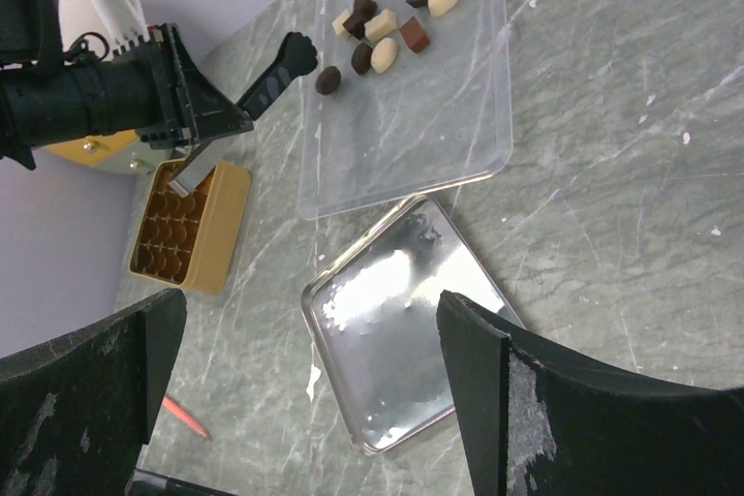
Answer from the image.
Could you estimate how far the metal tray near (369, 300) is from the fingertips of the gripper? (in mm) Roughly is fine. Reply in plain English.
Right now, the metal tray near (369, 300) is 295 millimetres from the gripper tips.
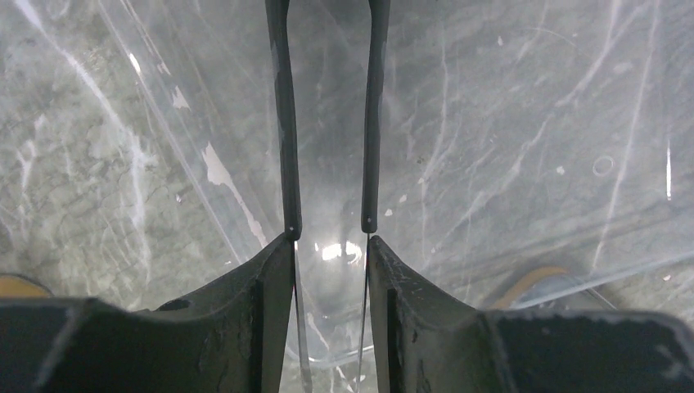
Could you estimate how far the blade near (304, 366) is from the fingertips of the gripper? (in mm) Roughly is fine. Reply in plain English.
Right now, the blade near (304, 366) is 123 millimetres from the gripper tips.
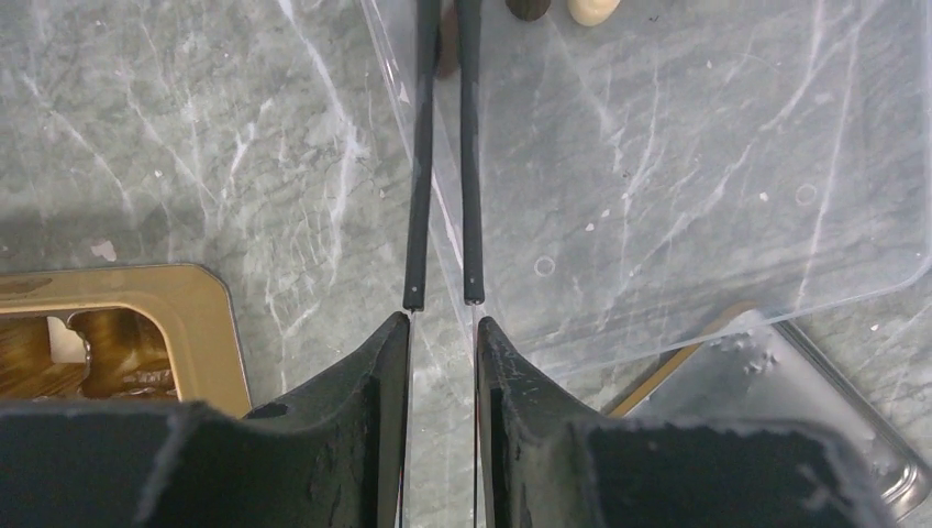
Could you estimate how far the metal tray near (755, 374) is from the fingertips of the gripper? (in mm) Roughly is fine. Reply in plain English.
Right now, the metal tray near (755, 374) is 223 millimetres from the gripper tips.
